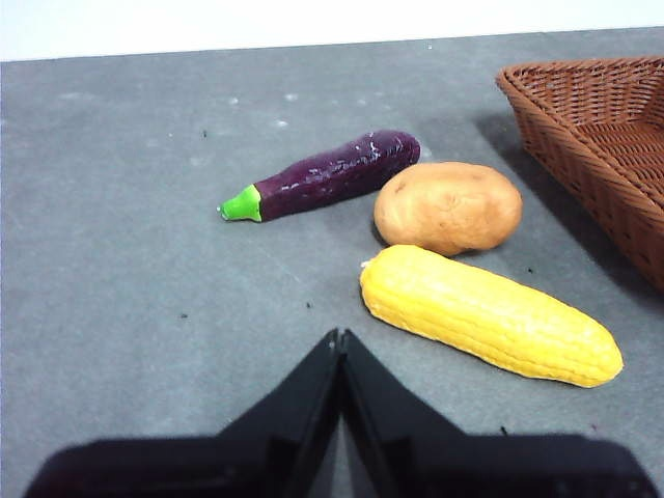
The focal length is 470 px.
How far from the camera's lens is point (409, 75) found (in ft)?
1.97

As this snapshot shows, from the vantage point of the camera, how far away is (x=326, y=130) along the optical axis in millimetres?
476

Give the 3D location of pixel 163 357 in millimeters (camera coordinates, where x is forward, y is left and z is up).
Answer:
(253, 94, -58)

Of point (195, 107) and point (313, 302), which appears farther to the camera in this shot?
point (195, 107)

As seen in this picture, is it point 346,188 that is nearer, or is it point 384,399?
point 384,399

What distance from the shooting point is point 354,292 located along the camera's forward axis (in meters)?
0.29

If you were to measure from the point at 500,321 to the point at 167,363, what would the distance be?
0.17m

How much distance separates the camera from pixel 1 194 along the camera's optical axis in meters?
0.38

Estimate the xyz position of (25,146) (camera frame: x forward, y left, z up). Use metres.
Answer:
(0.440, 0.293, 0.096)

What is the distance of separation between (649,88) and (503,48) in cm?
27.5

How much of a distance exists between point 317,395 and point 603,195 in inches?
11.03

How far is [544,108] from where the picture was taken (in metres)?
0.36

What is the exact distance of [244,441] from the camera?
5.7 centimetres

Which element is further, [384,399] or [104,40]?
[104,40]

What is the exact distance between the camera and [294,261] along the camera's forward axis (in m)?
0.32

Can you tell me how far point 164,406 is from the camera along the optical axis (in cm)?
23.0

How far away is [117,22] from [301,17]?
247mm

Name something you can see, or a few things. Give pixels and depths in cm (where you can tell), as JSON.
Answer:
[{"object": "basket", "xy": [596, 136]}, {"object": "corn", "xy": [490, 312], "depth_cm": 23.0}]
